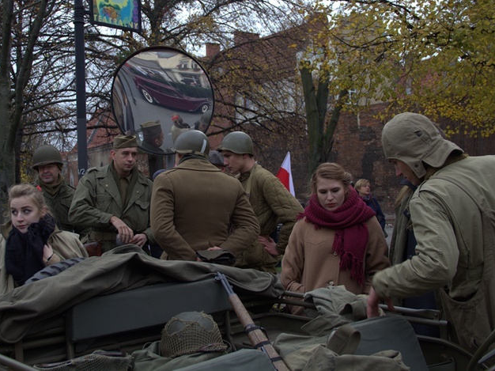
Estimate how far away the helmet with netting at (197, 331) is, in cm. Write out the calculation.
Edge pixels: (158, 351), (226, 344)
Real span ≈ 28.9 cm
Span in pixels = sqrt((226 - 158)^2 + (351 - 344)^2) = 68 px
Focal length ≈ 600 px
Depth = focal length * real span / span in pixels = 600 * 28.9 / 68 = 255.0 cm
